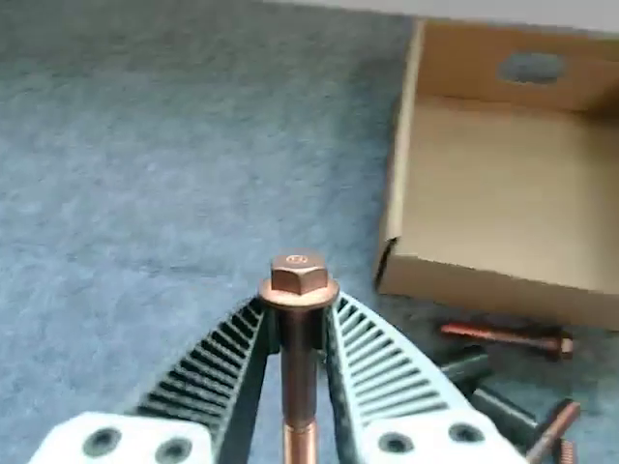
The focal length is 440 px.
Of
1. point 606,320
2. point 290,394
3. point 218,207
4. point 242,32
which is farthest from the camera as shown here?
point 242,32

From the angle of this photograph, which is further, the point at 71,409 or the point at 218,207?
the point at 218,207

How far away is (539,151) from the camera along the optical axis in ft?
1.065

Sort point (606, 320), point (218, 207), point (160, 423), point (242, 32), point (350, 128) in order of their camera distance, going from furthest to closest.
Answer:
point (242, 32)
point (350, 128)
point (218, 207)
point (606, 320)
point (160, 423)

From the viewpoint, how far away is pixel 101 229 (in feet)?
1.018

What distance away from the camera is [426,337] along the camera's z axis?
0.265 metres

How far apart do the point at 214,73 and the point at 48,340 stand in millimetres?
248

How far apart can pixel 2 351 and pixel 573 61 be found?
0.427 metres

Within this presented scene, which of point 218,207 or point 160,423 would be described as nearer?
point 160,423

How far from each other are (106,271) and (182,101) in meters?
0.160

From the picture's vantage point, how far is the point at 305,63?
0.386m

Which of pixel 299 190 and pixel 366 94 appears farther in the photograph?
pixel 366 94

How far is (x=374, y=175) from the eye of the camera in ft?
1.071

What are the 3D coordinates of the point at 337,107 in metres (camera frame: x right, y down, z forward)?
(0.023, -0.102, 0.359)

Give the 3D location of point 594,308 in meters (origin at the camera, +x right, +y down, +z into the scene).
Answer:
(0.151, 0.041, 0.232)

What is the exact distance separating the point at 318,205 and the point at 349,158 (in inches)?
1.94

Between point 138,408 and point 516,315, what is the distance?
9.34 inches

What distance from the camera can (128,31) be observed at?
41.7cm

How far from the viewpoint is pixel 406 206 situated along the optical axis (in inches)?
12.00

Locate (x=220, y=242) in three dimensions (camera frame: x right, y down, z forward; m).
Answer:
(-0.062, 0.007, 0.302)

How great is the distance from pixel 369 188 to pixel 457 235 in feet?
0.232

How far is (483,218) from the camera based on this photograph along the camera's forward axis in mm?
299

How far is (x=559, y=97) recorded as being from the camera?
33.8 cm
